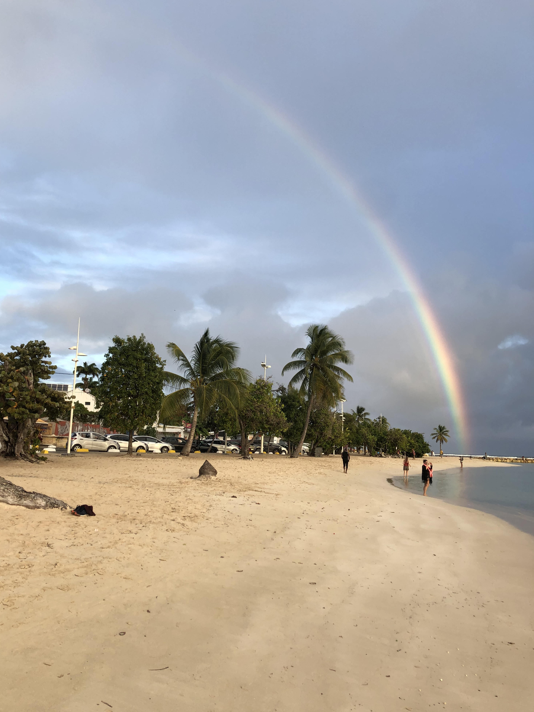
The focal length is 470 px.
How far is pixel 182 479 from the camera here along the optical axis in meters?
16.3

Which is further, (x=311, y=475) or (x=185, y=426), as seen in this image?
(x=185, y=426)

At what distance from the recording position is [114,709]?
11.8 ft

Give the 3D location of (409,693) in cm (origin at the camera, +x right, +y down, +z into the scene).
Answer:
(128, 304, 424)

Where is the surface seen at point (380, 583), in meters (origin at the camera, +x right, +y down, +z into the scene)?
(1.71, 3.45, 7.11)

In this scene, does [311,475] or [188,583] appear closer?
[188,583]

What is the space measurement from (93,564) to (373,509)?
31.2ft

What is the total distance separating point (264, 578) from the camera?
6752mm

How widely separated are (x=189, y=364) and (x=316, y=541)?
21.4 metres

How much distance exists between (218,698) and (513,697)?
9.00ft

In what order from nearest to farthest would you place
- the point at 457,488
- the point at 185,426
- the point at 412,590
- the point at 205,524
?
1. the point at 412,590
2. the point at 205,524
3. the point at 457,488
4. the point at 185,426

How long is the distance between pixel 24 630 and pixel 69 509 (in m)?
5.08

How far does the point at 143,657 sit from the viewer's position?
14.3 feet

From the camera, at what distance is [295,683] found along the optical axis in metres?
4.21

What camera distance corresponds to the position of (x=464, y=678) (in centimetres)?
462

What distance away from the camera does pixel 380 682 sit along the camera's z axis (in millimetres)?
4380

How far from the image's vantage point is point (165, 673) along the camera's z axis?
4138 millimetres

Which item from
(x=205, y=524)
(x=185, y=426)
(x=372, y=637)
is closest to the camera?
(x=372, y=637)

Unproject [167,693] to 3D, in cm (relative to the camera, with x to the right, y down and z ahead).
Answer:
(-82, 277, 386)

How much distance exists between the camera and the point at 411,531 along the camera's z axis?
1135cm

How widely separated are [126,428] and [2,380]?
9.54 m

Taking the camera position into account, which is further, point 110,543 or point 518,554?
point 518,554

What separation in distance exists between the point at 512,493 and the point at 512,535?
20.6 m
